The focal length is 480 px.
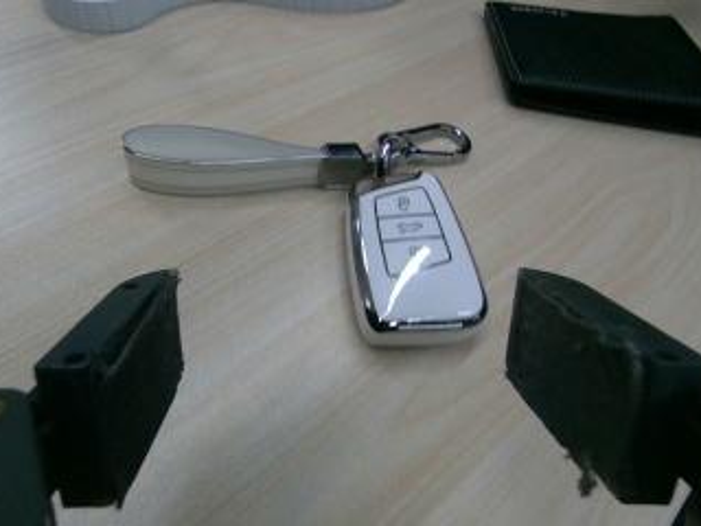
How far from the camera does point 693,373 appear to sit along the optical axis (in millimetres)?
65

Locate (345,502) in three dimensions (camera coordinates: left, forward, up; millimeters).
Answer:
(2, 122, -61)

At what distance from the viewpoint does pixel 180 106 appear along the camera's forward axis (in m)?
0.202

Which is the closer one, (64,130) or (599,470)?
(599,470)

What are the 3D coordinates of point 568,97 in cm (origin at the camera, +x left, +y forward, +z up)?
(-10.7, 24.4, 8.2)

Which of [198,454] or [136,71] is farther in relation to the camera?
[136,71]

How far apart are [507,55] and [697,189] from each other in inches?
4.34

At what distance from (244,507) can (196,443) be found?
0.020 m

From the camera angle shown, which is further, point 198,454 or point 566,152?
point 566,152

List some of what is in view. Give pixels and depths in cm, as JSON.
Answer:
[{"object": "white car key fob", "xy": [415, 257], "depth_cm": 15.5}, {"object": "silver clasp", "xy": [419, 143], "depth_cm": 21.7}]

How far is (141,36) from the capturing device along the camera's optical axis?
0.752 feet

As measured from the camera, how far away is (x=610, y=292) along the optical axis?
18.5cm

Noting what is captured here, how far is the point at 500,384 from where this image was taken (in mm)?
151

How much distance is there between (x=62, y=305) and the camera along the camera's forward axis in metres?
0.137

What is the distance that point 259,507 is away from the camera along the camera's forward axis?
0.383ft

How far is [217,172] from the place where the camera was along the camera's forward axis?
0.170m

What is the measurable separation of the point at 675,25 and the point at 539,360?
1.034 ft

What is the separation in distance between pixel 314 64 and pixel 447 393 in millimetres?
175
